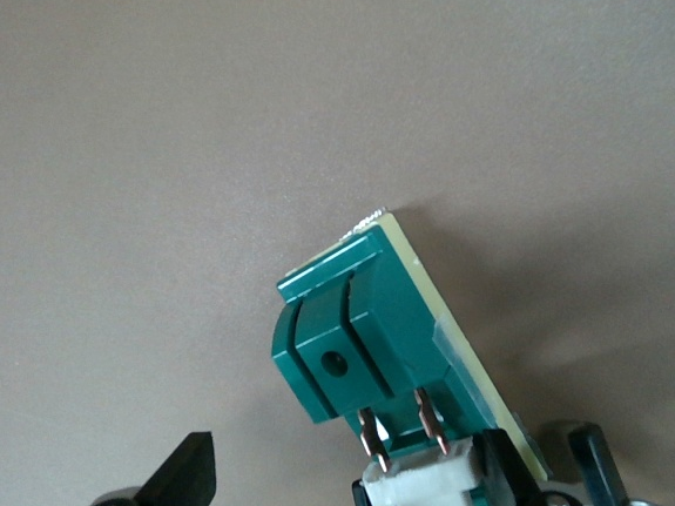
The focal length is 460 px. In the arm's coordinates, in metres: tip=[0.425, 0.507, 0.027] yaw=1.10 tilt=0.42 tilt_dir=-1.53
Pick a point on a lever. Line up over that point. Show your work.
Lever: pixel (429, 496)
Where the gripper would land: (376, 396)
Offset right in the image ≈ 0.034 m
Offset up in the image ≈ 0.000 m
Image right, in the arm's axes = (cos(yaw), sin(yaw)) = (cos(1.10), sin(1.10)) = (0.454, 0.891)
Image up, in the arm's axes = (-sin(yaw), cos(yaw)) = (-0.891, 0.454)
Move = offset right × image right + offset up × image up = 0.034 × (0.454, 0.891) + 0.000 × (-0.891, 0.454) = (0.015, 0.030) m
Goal = tip + move = (0.425, 0.507) + (0.015, 0.030) = (0.440, 0.537) m
Length of the move = √(0.015² + 0.030²) = 0.034 m
Lined up to begin with (within 0.02 m)? 0.034 ≥ 0.02, so no
